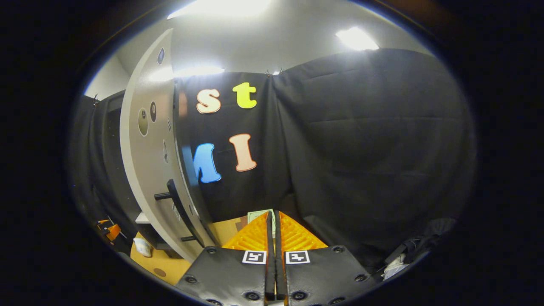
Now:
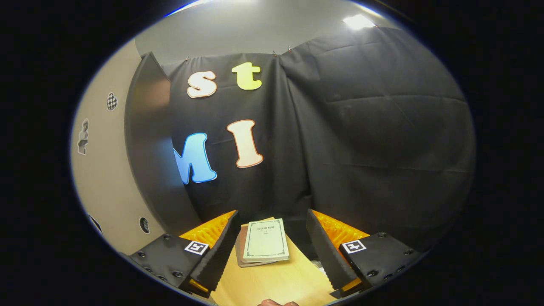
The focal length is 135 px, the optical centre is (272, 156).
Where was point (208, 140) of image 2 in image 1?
[215, 149]
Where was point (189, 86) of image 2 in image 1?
[198, 102]
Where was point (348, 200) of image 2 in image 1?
[322, 196]
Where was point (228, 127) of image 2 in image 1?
[230, 139]
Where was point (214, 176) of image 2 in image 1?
[219, 177]
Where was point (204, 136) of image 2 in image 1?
[211, 146]
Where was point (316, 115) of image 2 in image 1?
[298, 132]
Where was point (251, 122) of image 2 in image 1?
[248, 136]
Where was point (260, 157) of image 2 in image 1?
[254, 163]
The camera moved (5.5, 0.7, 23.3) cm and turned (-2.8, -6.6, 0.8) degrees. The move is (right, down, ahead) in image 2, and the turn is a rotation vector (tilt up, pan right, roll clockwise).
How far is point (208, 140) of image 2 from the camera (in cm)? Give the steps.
In image 1: (215, 149)
Lens distortion: too large to triangulate
Depth by eye ~ 68.9 cm
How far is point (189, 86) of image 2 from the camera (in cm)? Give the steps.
In image 1: (198, 102)
Lens distortion: too large to triangulate
Depth by eye ~ 61.2 cm
